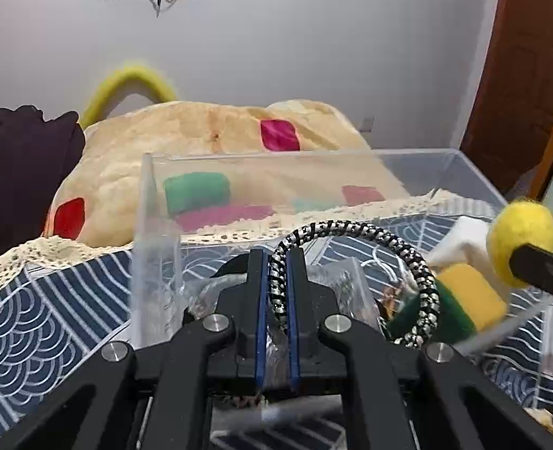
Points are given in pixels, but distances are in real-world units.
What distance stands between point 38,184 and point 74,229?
0.157 m

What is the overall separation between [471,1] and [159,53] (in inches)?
76.45

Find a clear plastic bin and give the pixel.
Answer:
(155, 205)

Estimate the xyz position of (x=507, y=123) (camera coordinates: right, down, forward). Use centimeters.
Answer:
(150.3, -59.7, 167.5)

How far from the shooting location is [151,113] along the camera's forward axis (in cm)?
65.2

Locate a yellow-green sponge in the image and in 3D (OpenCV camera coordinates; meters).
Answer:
(466,302), at (0.089, 0.040, 0.136)

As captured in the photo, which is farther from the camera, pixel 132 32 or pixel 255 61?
pixel 255 61

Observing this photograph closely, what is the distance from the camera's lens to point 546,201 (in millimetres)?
1047

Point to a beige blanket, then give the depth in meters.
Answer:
(198,135), 0.650 meters

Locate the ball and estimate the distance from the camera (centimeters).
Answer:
[522, 240], 13.3 centimeters

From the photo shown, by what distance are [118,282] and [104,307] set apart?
0.94 inches

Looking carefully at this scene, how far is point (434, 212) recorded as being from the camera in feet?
0.956

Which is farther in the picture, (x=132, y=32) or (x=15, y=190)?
(x=132, y=32)

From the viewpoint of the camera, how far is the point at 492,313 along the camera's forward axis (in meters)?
0.133

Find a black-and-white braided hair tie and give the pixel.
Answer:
[364, 243]

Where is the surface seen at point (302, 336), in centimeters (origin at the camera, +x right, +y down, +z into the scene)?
(0.7, 2.9, 8.3)

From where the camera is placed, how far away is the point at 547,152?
978 mm

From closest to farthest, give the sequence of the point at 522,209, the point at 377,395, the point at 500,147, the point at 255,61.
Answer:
the point at 377,395, the point at 522,209, the point at 255,61, the point at 500,147

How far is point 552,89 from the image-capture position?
50.53 inches

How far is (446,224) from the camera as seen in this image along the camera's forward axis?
287 millimetres

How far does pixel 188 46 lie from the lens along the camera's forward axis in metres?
1.249

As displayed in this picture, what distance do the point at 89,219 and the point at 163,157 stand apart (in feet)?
1.139
